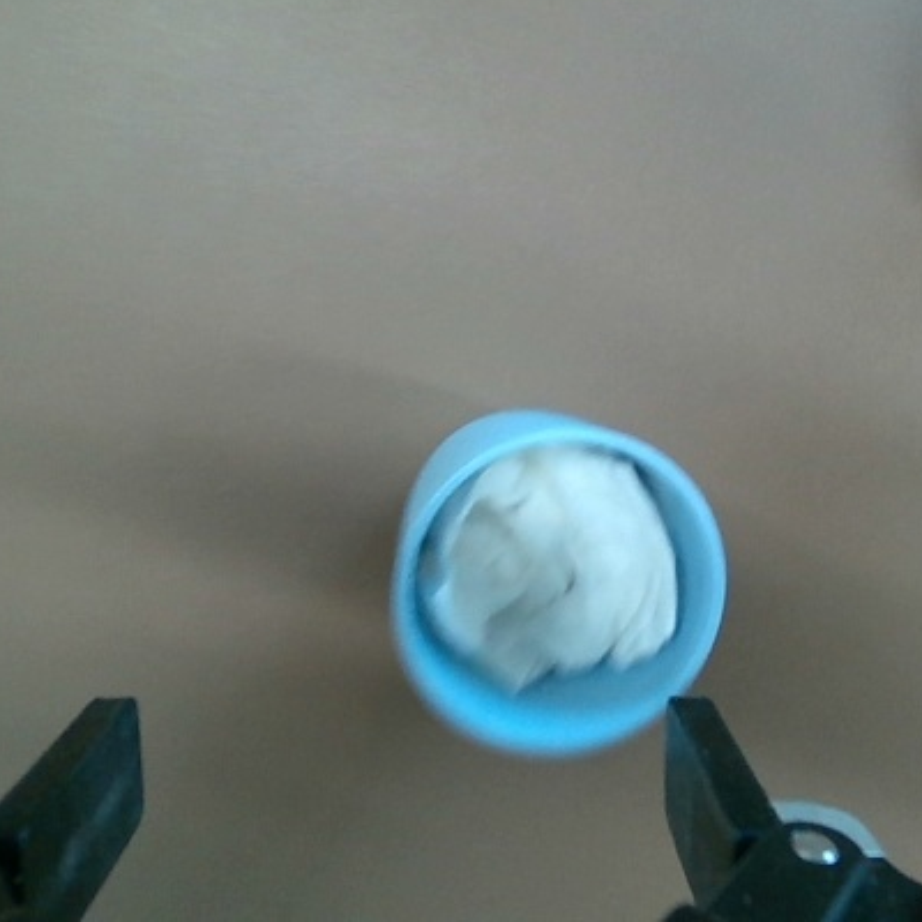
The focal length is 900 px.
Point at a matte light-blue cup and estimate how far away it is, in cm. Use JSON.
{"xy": [563, 715], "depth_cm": 22.8}
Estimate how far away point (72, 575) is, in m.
0.302
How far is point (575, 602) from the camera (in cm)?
22.7
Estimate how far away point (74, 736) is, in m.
0.134
